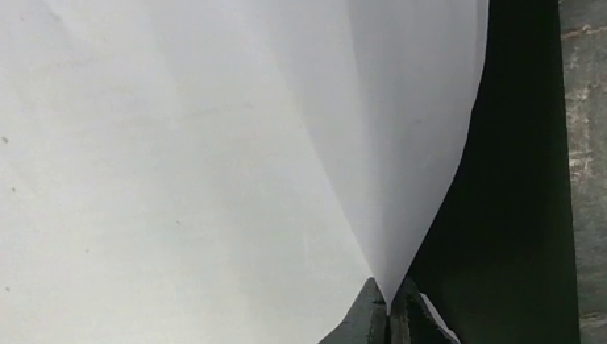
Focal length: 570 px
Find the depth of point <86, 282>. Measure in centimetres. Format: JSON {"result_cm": 18.1}
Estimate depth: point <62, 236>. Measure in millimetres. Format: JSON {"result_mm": 178}
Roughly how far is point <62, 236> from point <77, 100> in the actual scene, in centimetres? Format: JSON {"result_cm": 4.2}
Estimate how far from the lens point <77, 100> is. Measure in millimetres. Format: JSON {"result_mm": 164}
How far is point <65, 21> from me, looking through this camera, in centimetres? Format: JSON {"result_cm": 15.8}
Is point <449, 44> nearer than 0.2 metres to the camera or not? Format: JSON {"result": true}
